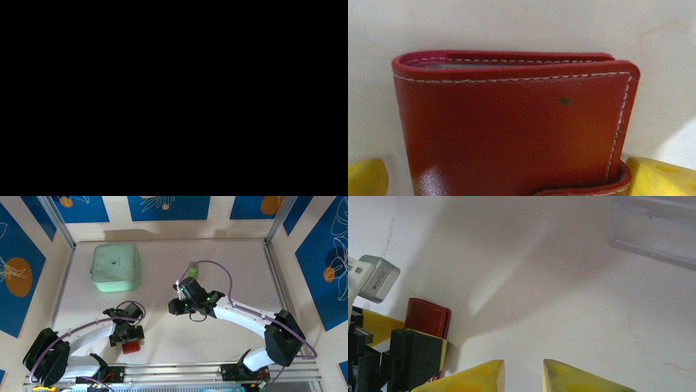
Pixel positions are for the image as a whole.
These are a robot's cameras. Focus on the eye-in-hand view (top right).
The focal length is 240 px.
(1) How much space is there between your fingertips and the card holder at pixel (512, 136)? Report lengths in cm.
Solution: Distance is 2.9 centimetres.
